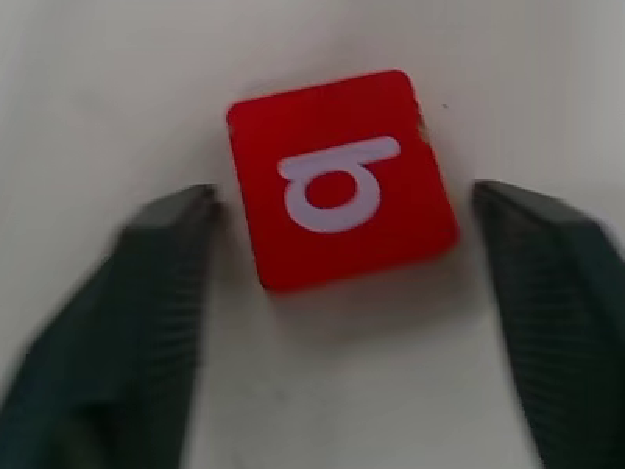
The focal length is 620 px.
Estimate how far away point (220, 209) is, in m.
0.106
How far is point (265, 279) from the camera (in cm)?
9.2
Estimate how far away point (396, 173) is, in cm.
9.8
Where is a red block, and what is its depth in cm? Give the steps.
Pixel: (345, 197)
Opposite edges: (244, 201), (434, 159)
Span in the image = √((434 - 244)² + (201 - 159)²) = 195 px
Physical span ≈ 3.1 cm
Distance from the camera = focal length · physical span / span in the image = 620 · 3.1 / 195 = 9.9 cm
